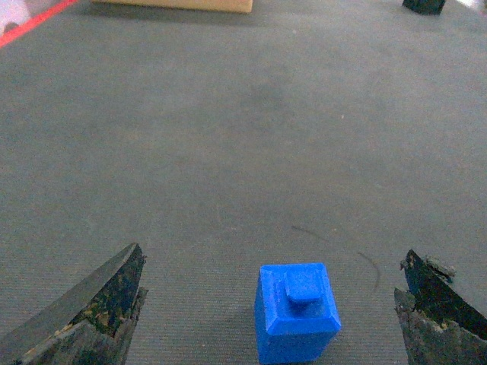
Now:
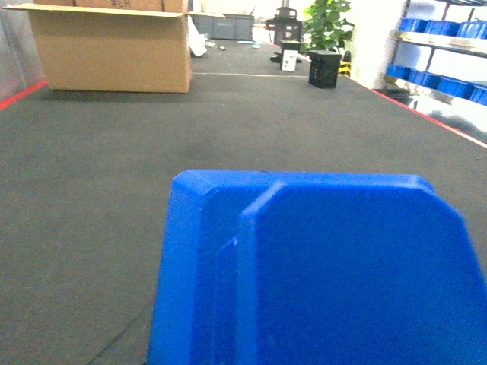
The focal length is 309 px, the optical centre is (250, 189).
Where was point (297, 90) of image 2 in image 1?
[389, 16]
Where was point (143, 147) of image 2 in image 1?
[197, 86]
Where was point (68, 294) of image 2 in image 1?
hidden
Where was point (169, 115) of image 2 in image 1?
[228, 44]
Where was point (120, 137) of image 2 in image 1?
[169, 70]
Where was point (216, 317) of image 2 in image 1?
moved
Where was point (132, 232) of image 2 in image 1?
[182, 216]
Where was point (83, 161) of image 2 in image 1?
[124, 102]
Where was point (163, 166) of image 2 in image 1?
[221, 116]
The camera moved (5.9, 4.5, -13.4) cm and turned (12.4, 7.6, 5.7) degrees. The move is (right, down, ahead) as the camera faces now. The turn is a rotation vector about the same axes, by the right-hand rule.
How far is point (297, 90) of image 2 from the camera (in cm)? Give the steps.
Match in image 1: (389, 16)
Lens distortion: small
Without the rotation = (389, 16) rotated by (-12.4, -7.6, -5.7) degrees = (320, 92)
Disparity in x = 320 − 297 = 23 px
Pixels from centre = 320 − 250 = 70 px
Depth = (focal length × move right − pixels from centre × move ahead) ÷ disparity = (309 × 5.9 − 70 × (-13.4)) ÷ 23 = (1823.1 − (-938)) ÷ 23 = 2761.1 ÷ 23 = 120.0 cm
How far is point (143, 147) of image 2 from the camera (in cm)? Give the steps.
Match in image 1: (197, 86)
Lens distortion: small
Without the rotation = (197, 86) rotated by (-12.4, -7.6, -5.7) degrees = (150, 162)
Disparity in y = 162 − 147 = 15 px
Pixels from centre = 162 − 189 = -27 px
Depth = (focal length × move down − pixels from centre × move ahead) ÷ disparity = (309 × 4.5 − (-27) × (-13.4)) ÷ 15 = (1390.5 − 361.8) ÷ 15 = 1028.7 ÷ 15 = 68.6 cm
